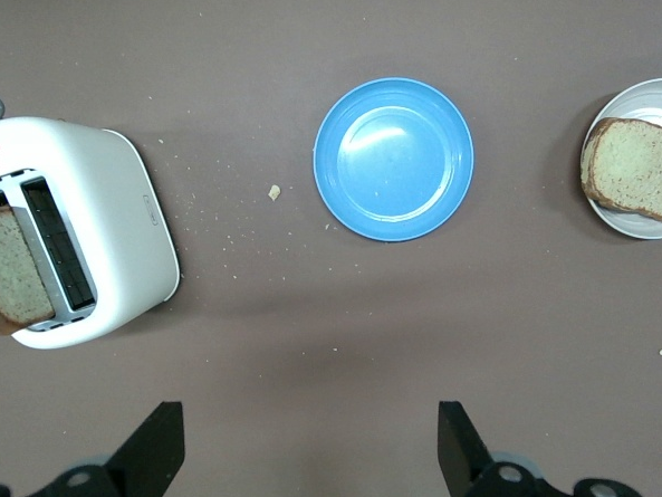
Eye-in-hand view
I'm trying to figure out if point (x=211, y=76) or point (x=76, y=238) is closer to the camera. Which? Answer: point (x=76, y=238)
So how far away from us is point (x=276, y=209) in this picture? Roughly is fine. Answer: 22 in
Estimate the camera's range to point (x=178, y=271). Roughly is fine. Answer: 22 in
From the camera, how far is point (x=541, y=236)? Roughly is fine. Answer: 22 in
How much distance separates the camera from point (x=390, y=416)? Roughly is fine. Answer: 24 in
